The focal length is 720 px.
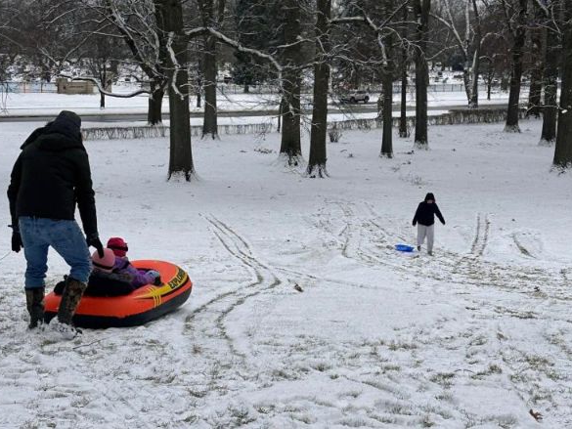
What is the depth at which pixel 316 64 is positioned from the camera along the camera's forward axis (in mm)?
17968

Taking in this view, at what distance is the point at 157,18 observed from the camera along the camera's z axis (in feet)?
64.8

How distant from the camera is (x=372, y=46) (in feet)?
99.5

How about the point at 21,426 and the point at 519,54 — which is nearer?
the point at 21,426

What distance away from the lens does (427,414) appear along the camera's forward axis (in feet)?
16.2

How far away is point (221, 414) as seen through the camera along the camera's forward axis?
4.91m

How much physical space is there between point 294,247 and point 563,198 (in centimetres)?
940

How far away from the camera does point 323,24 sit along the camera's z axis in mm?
20037

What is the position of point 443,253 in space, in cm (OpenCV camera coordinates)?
(274, 68, 1247)

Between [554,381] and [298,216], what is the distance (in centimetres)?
1044

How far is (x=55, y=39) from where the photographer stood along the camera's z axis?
2532 centimetres

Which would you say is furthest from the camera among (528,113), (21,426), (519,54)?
(528,113)

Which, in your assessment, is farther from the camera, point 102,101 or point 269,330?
point 102,101

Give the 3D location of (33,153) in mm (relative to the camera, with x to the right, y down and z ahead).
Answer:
(-2097, -505, 6092)

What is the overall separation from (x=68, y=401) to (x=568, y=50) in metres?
21.2

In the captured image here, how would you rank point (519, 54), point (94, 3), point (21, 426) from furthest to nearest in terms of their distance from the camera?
1. point (519, 54)
2. point (94, 3)
3. point (21, 426)

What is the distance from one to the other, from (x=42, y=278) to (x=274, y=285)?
350 cm

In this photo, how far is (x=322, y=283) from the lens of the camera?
9.62m

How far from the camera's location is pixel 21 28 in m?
23.4

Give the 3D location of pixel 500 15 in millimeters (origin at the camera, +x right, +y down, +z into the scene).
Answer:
(12380, -11536, 41210)

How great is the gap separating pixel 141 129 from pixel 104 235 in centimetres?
1976

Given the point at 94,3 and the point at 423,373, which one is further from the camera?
the point at 94,3

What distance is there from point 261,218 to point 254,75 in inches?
915
